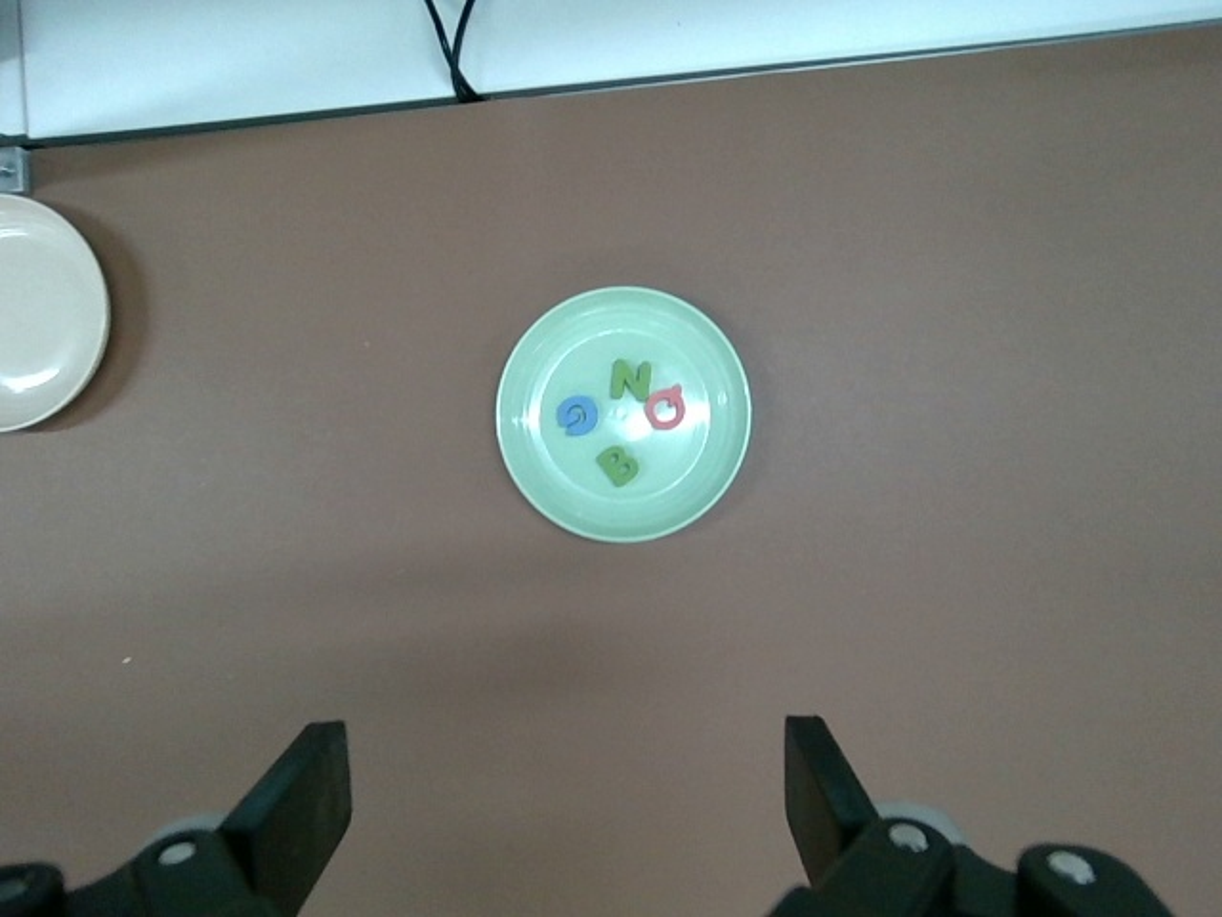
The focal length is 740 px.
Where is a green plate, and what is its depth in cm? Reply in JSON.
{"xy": [621, 396], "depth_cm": 59.4}
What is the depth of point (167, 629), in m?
0.625
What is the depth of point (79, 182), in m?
0.634
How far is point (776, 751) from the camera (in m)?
0.587
